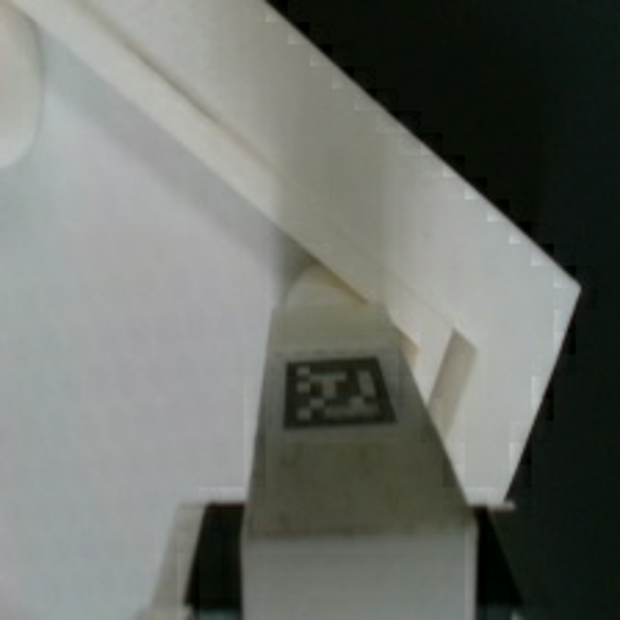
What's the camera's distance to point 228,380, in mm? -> 151 mm
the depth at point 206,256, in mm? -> 144 mm
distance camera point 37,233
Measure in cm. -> 14.4 cm
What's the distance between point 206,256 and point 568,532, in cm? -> 13.7 cm
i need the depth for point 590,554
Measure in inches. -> 6.1 in
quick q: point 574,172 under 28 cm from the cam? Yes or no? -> yes
